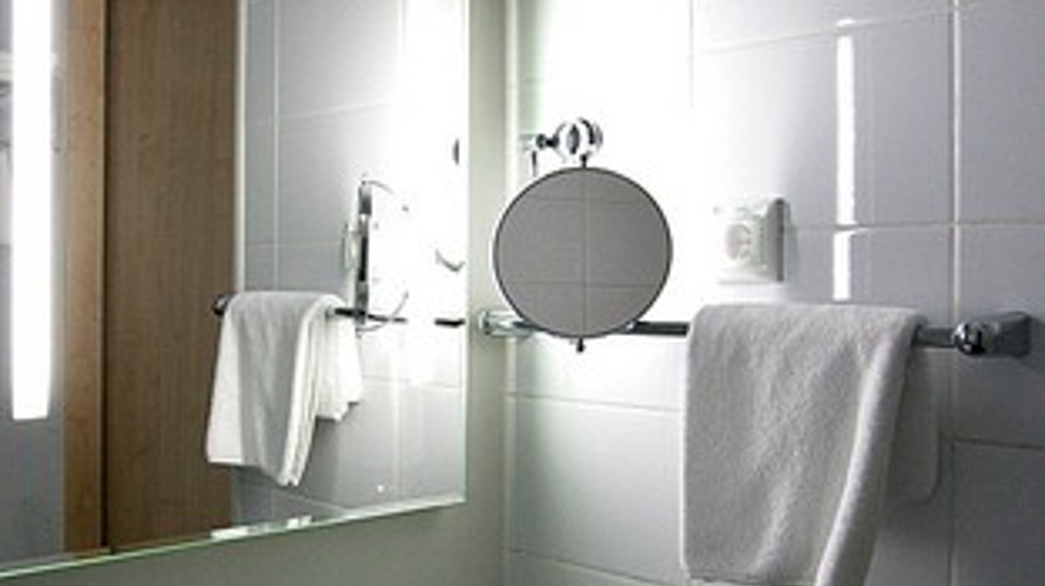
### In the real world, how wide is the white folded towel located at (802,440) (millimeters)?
I'd put it at 250 mm.

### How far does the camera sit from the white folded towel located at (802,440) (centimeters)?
About 184.2 cm.

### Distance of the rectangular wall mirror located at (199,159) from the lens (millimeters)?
It's about 1976 mm away.

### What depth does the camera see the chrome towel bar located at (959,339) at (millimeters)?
That's 1723 mm.

